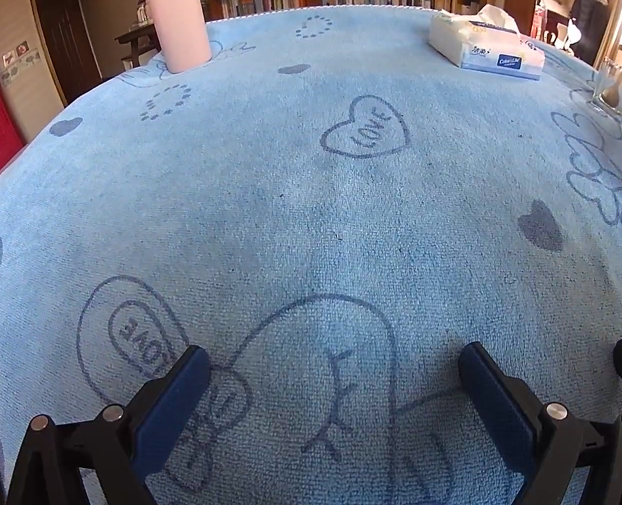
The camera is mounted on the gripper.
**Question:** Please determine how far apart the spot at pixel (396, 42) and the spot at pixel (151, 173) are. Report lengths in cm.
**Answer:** 32.2 cm.

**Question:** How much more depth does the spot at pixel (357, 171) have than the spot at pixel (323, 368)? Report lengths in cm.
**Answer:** 6.2 cm.

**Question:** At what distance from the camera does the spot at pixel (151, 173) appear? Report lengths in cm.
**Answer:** 17.9 cm.

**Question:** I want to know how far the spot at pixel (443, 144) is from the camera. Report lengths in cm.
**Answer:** 17.8 cm.

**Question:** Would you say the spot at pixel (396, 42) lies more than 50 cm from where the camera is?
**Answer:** No.

